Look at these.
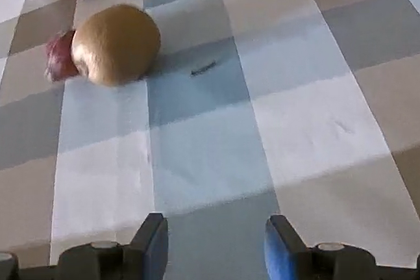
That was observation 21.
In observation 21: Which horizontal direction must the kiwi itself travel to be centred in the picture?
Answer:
Right.
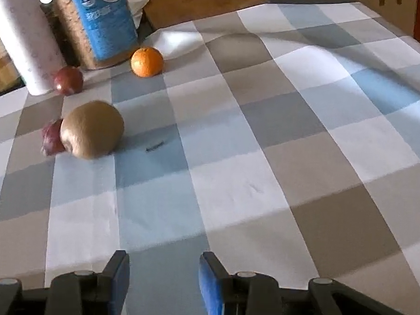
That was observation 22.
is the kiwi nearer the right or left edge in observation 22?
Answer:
Left.
